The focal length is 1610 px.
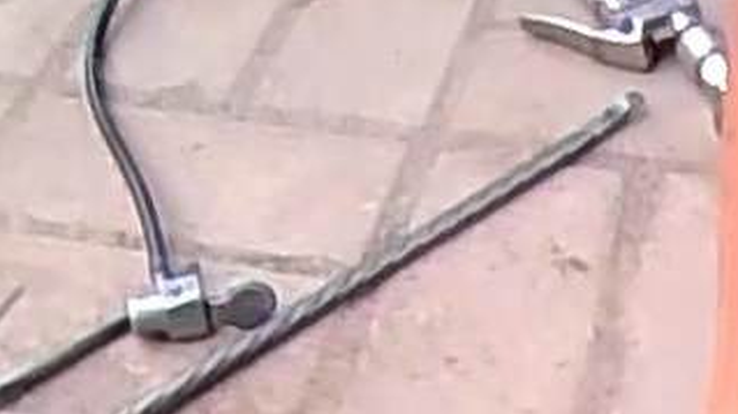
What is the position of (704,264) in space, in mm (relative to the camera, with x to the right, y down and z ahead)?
(140, 24, 668)

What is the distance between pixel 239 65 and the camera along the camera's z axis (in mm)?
822

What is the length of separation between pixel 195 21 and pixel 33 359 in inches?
10.20

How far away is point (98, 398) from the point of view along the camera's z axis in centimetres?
63.7

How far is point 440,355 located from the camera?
0.641 m

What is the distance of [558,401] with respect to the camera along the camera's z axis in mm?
619

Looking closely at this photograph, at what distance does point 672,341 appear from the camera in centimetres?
62.9

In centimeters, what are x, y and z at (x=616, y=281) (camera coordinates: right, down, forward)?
(10.4, 3.1, 67.5)

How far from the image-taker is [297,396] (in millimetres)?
629

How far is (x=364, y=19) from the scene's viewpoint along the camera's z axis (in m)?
0.831

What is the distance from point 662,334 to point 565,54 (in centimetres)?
20.4

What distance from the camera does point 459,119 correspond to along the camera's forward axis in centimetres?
77.8

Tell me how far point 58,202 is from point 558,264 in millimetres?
224

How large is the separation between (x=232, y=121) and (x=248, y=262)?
0.336 feet

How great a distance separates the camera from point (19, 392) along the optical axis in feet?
2.086

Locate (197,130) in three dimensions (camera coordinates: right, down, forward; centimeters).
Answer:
(-8.1, -3.6, 76.8)

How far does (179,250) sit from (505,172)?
0.487 ft
